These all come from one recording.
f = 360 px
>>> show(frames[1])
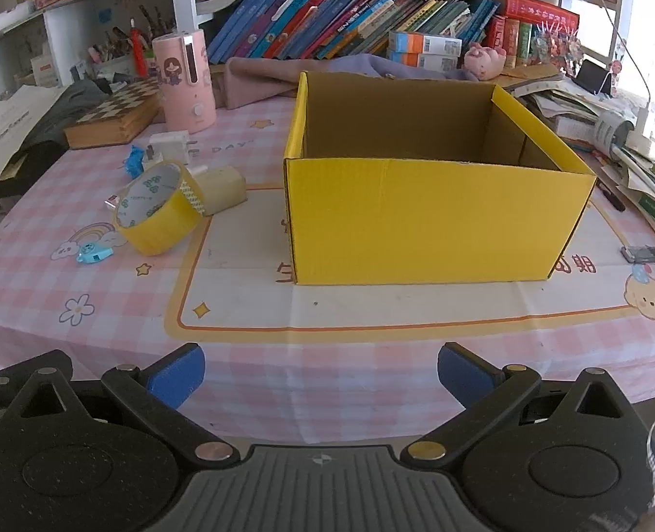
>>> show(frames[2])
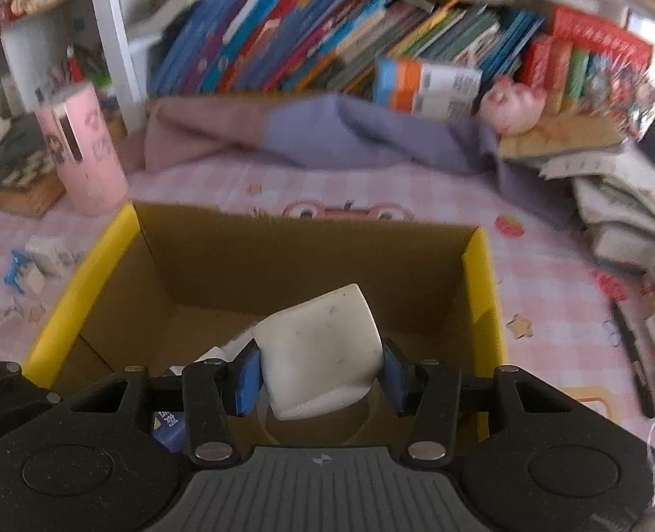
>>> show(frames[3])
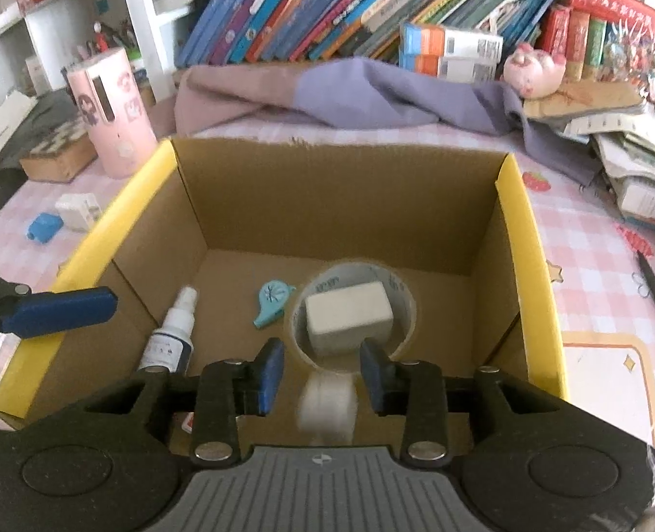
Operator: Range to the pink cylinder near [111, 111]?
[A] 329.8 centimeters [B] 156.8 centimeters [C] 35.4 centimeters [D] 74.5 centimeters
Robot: C
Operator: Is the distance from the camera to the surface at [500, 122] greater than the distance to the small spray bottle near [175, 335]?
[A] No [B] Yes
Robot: B
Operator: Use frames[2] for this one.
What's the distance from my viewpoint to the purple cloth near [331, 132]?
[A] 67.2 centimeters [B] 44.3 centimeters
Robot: B
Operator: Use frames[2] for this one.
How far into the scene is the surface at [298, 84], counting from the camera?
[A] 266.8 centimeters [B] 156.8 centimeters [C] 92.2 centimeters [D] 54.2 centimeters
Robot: D
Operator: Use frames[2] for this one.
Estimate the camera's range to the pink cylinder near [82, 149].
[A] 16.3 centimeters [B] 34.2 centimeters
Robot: B
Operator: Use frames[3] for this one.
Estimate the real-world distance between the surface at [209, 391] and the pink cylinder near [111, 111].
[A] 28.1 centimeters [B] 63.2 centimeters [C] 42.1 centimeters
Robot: C
